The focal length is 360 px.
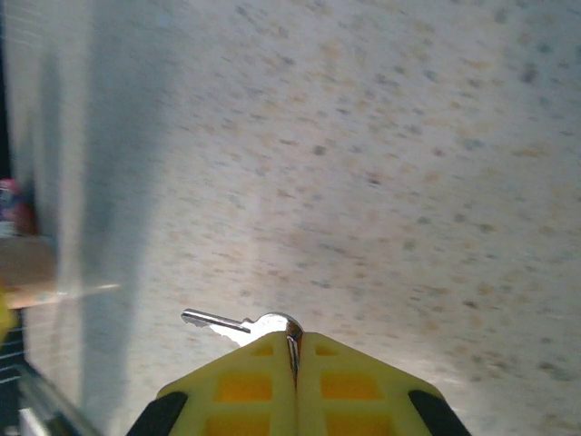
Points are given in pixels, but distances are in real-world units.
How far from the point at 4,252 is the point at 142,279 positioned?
0.210 meters

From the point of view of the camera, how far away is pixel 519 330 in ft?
0.275

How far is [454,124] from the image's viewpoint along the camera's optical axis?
9.2 cm

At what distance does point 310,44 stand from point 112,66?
0.605ft

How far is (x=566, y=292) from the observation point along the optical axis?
77 millimetres

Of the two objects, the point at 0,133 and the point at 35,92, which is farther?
the point at 0,133

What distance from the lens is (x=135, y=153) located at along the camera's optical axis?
225mm

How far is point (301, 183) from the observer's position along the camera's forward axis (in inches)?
5.09

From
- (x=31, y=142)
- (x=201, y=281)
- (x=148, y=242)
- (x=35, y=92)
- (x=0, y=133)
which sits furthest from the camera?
(x=0, y=133)

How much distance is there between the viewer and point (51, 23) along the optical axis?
0.341 m

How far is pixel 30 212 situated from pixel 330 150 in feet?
1.423

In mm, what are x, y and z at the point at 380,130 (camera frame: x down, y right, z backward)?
(-27, 27, -107)

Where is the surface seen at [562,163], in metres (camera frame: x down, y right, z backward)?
(-0.013, 0.059, -0.077)

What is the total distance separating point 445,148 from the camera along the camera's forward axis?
9.4cm

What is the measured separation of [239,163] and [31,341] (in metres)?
0.515

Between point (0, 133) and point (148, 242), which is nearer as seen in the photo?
point (148, 242)

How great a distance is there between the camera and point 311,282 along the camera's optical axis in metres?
0.128

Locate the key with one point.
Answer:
(231,323)
